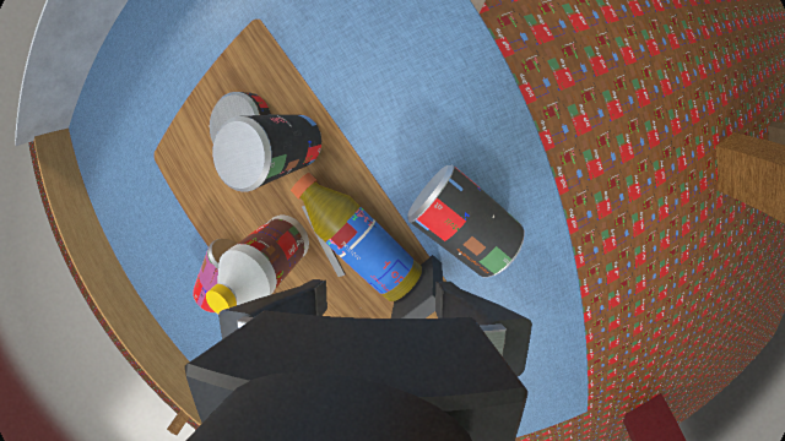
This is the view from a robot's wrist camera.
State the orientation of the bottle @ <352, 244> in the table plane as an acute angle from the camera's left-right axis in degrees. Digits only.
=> 45
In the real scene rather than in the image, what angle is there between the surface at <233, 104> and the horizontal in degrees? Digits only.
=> 0
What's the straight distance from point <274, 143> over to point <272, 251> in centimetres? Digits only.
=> 12.7
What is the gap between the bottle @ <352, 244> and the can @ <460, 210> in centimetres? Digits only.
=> 3.4
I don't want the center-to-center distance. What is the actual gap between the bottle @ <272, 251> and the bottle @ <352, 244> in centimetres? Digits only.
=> 3.3
